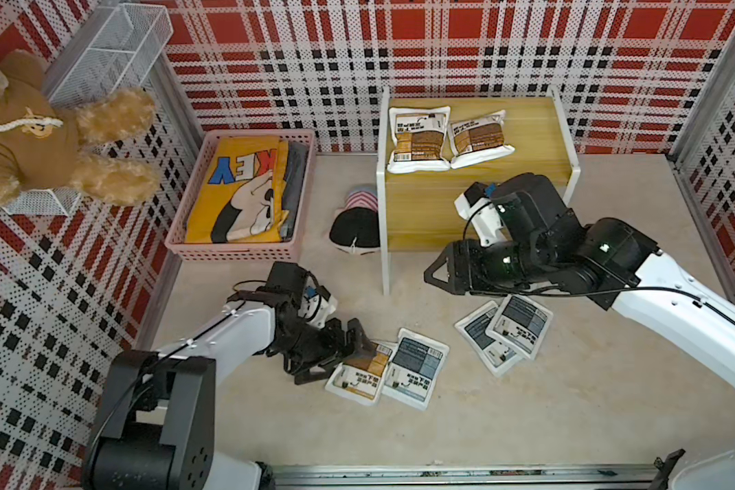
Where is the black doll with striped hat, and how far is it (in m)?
(359, 238), 0.985 m
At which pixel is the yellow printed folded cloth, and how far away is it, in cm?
(242, 196), 106.8 cm
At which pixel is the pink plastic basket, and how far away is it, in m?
(246, 196), 1.069 m
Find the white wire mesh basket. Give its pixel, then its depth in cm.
(118, 49), 79.2 cm
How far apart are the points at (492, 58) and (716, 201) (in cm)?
60.7
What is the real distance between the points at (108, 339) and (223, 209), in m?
0.310
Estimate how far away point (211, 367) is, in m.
0.468
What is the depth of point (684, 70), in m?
1.094
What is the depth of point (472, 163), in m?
0.741
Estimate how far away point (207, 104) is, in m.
1.172
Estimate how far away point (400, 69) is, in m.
1.109
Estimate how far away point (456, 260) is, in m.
0.628
